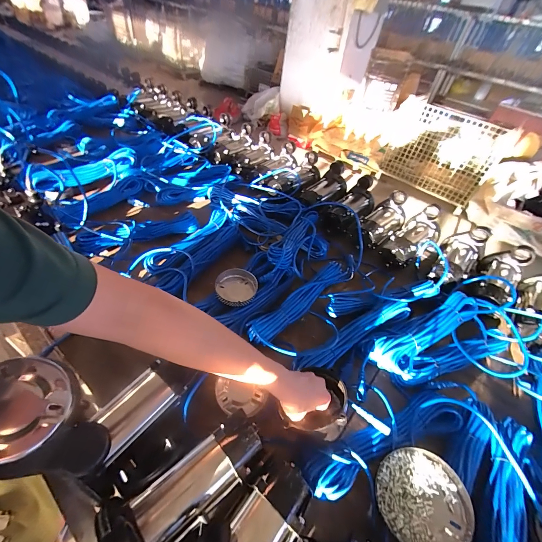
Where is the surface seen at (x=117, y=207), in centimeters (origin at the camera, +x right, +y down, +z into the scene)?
(-55.9, -23.0, 99.4)

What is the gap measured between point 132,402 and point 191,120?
1.355m

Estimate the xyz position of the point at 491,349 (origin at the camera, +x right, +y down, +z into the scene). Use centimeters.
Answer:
(56.6, 20.0, 70.0)

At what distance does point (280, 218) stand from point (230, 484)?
79.7 cm

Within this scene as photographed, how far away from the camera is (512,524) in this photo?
45.2cm

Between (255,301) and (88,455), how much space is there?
442 mm

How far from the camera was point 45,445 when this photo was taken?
1.047 ft

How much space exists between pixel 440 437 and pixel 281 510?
0.353 metres

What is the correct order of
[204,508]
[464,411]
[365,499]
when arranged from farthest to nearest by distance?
[464,411], [365,499], [204,508]

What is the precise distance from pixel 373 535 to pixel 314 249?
68.0 cm

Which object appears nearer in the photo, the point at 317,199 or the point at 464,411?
the point at 464,411

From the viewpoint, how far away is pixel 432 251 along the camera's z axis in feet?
3.496

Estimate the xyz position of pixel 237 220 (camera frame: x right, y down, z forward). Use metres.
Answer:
(-0.114, -0.171, 0.931)

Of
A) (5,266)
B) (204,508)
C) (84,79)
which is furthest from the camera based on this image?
(84,79)

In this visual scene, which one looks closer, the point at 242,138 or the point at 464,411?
the point at 464,411

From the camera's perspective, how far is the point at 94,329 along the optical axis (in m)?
0.293

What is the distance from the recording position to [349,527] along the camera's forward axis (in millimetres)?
457

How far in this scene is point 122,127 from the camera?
1.444 metres

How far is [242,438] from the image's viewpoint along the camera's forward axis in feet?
1.447

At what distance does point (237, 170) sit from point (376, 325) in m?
0.847

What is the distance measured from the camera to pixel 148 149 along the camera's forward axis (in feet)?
4.137

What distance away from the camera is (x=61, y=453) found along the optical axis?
323 mm

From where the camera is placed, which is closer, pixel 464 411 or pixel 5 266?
pixel 5 266
